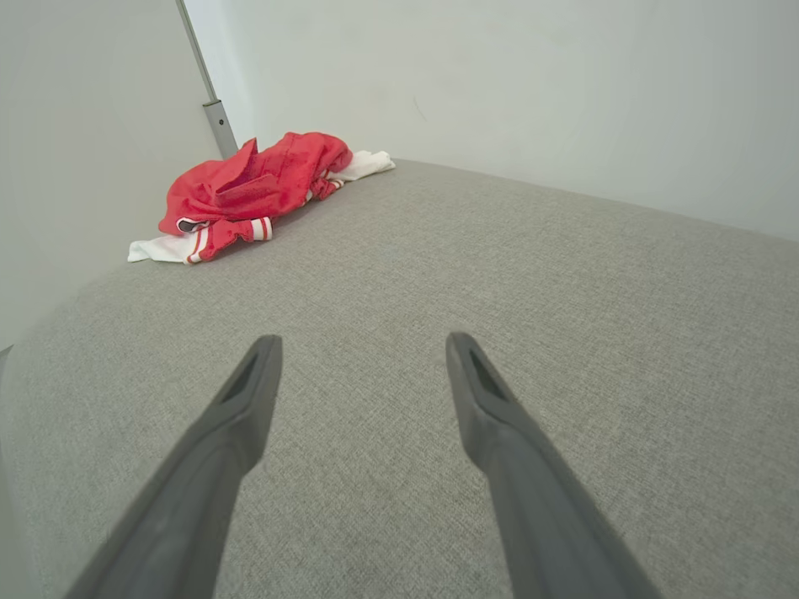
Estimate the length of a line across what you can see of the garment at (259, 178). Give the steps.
Actual span ≈ 20.2 cm
Edges: (166, 196), (350, 161)
Apparent span = √((350 − 166)² + (196 − 161)²) = 187 px
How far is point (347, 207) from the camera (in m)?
0.408
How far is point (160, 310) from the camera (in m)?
0.336
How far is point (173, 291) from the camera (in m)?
0.353
